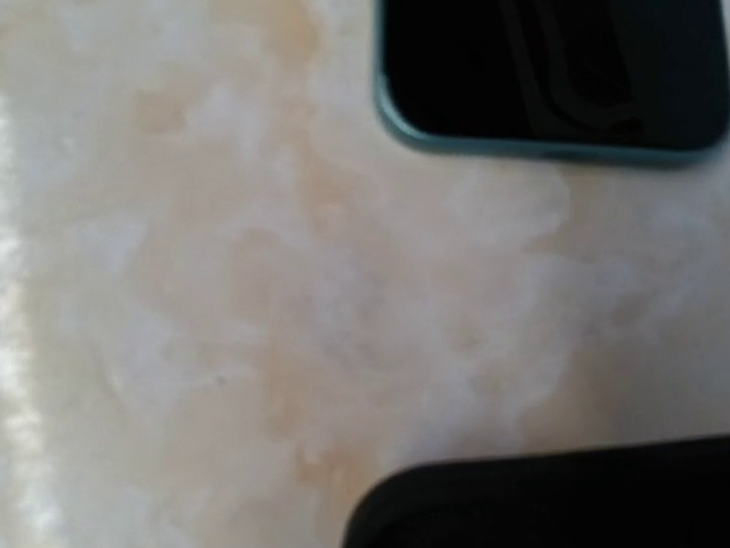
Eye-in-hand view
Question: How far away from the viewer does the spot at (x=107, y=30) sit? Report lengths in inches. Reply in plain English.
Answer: Relative to the camera, the spot at (x=107, y=30) sits at a depth of 4.9 in.

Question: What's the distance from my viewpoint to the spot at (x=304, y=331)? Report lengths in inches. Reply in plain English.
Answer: The depth of the spot at (x=304, y=331) is 4.7 in.

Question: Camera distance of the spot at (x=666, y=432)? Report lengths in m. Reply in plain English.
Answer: The depth of the spot at (x=666, y=432) is 0.121 m.

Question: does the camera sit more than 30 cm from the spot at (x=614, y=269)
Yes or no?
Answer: No.

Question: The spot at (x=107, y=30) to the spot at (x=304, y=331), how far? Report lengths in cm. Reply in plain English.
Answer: The direct distance between the spot at (x=107, y=30) and the spot at (x=304, y=331) works out to 7.0 cm.

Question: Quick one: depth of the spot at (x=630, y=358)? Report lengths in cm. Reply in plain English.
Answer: The distance between the lens and the spot at (x=630, y=358) is 12.3 cm.

